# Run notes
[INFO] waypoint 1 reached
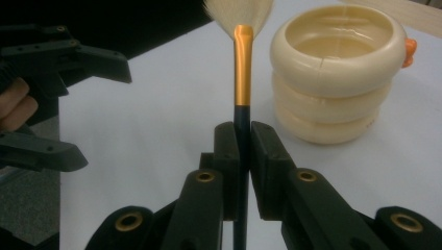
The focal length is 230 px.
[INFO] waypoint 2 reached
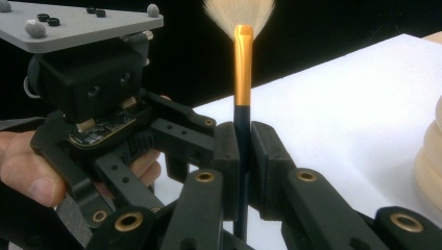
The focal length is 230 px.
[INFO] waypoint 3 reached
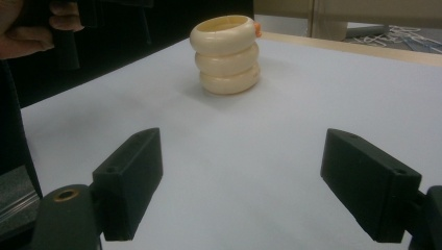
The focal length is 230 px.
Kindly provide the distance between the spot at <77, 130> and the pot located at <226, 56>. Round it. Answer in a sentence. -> A straight line from the spot at <77, 130> to the pot located at <226, 56> would be 26 centimetres long.
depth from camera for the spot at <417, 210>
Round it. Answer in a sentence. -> The estimated depth of the spot at <417, 210> from the camera is 6 centimetres.
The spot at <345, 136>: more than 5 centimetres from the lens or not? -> Yes
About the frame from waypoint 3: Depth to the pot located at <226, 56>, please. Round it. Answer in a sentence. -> From the lens, the pot located at <226, 56> is about 32 centimetres away.
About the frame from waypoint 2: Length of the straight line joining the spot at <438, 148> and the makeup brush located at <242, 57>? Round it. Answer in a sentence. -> The segment joining the spot at <438, 148> and the makeup brush located at <242, 57> has a length of 18 centimetres.
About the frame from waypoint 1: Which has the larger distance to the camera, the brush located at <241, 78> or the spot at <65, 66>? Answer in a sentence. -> For the brush located at <241, 78> versus the spot at <65, 66>, the deeper object is the spot at <65, 66>.
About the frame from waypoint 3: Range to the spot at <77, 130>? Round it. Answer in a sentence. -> The spot at <77, 130> is at a depth of 35 centimetres.
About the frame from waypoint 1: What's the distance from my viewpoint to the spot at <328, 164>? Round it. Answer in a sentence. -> The estimated depth of the spot at <328, 164> from the camera is 22 centimetres.
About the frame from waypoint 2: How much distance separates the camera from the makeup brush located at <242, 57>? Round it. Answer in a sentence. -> The depth at the makeup brush located at <242, 57> is 8 centimetres.
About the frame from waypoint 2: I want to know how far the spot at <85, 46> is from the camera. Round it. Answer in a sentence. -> Seen from the camera, the spot at <85, 46> lies at a depth of 12 centimetres.
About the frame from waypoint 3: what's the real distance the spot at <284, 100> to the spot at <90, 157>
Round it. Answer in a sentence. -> Measured point to point, the spot at <284, 100> and the spot at <90, 157> are 28 centimetres apart.
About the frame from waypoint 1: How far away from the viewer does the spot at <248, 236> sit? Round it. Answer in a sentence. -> The camera is separated from the spot at <248, 236> by 19 centimetres.
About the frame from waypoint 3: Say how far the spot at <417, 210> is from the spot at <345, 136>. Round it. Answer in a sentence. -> Between the spot at <417, 210> and the spot at <345, 136>, the distance is 3 centimetres.
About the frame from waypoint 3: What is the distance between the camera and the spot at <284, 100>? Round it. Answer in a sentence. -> Along the camera's viewing axis, the spot at <284, 100> is 33 centimetres out.
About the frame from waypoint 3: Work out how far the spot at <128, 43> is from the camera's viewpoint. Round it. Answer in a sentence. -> Seen from the camera, the spot at <128, 43> lies at a depth of 56 centimetres.
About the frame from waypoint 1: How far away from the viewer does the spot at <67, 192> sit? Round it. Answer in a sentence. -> Looking through the camera, the spot at <67, 192> is about 26 centimetres away.
